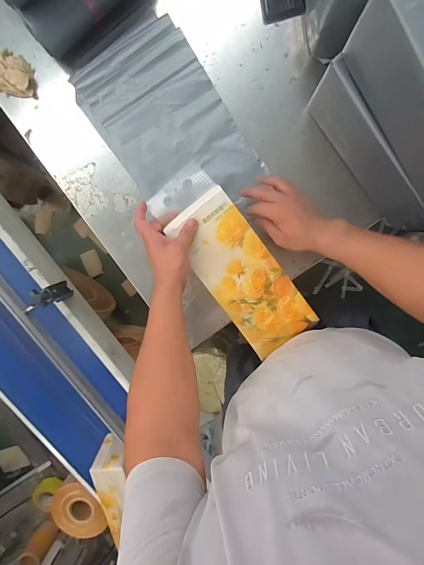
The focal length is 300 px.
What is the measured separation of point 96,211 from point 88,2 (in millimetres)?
366

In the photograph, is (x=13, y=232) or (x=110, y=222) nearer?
(x=110, y=222)

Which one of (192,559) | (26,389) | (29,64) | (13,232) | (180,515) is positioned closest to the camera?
(192,559)

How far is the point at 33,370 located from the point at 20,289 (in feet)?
1.032

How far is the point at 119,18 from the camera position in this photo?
1.921ft

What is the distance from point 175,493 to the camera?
30.8cm

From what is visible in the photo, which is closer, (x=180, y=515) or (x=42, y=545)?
(x=180, y=515)

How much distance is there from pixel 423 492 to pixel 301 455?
90 millimetres

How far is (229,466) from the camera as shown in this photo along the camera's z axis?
11.20 inches

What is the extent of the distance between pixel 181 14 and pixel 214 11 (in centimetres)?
6.4

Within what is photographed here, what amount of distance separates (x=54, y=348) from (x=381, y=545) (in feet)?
2.600

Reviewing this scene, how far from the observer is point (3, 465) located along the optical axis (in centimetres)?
166.0

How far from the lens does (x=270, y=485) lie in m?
0.233

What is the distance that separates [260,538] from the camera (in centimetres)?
20.4

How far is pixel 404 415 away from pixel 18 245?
90.2cm

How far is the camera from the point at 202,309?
0.643 meters

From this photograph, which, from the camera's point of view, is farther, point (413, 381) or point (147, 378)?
point (147, 378)

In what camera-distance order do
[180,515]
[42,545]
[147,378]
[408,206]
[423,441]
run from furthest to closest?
[42,545], [408,206], [147,378], [180,515], [423,441]

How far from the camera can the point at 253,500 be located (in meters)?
0.231

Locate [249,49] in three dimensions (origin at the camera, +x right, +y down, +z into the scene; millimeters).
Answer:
(73, -454, 580)

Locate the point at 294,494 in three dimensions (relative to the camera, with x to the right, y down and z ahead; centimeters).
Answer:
(6.0, 15.5, 21.8)

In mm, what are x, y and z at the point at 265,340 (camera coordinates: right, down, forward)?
(100, 107, 553)

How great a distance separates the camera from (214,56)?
22.91 inches
